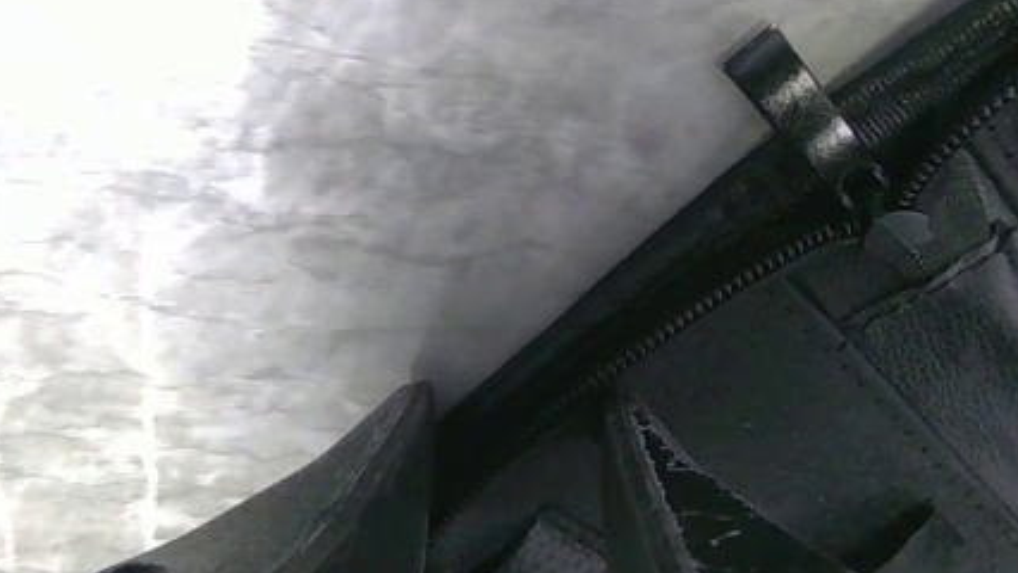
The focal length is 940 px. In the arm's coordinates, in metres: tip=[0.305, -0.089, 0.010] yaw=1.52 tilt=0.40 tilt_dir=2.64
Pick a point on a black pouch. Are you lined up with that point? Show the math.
Black pouch: pixel (985, 328)
Going straight down, the gripper lands at: (518, 408)
Offset right in the image ~ 0.075 m
Offset up in the image ~ 0.012 m
Image right, in the arm's axes = (cos(yaw), sin(yaw)) = (cos(1.52), sin(1.52)) = (0.051, 0.999)
Image up, in the arm's axes = (-sin(yaw), cos(yaw)) = (-0.999, 0.051)
Move = offset right * image right + offset up * image up = 0.075 * (0.051, 0.999) + 0.012 * (-0.999, 0.051) = (-0.008, 0.076) m
New position = tip + move = (0.305, -0.089) + (-0.008, 0.076) = (0.297, -0.013) m
Length of the move = sqrt((-0.008)**2 + 0.076**2) = 0.076 m
Lined up (within 0.02 m)? 0.076 >= 0.02, so no
